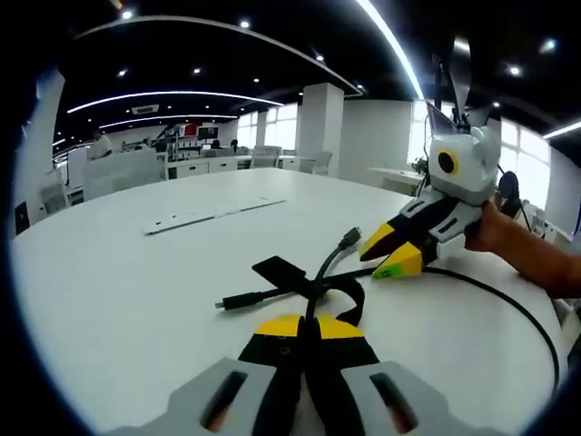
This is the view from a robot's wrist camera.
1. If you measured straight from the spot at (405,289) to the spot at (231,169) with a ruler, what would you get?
2.50 m.
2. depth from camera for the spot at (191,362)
0.08 m.
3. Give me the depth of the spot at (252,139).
6.73 m.
